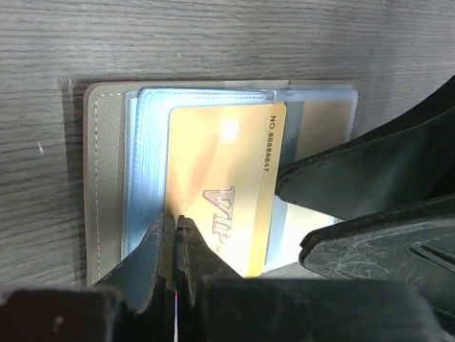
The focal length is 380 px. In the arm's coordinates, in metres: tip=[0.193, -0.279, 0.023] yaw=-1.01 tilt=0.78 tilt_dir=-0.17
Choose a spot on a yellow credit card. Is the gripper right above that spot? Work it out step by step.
Yellow credit card: pixel (225, 148)
Going straight down, the gripper lands at: (158, 214)
Gap right in the picture ≈ 0.024 m
Gap up in the picture ≈ 0.029 m
Picture right, in the arm's axes = (cos(yaw), sin(yaw)) = (cos(-1.01), sin(-1.01)) = (0.532, -0.847)
Picture up, in the arm's axes = (-sin(yaw), cos(yaw)) = (0.847, 0.532)
Move = gap right × picture right + gap up × picture up = 0.024 × (0.532, -0.847) + 0.029 × (0.847, 0.532) = (0.037, -0.005) m
New position = tip + move = (0.193, -0.279) + (0.037, -0.005) = (0.230, -0.284) m
Distance to move = √(0.037² + (-0.005)²) = 0.037 m
Lined up (within 0.02 m)? 0.037 ≥ 0.02, so no
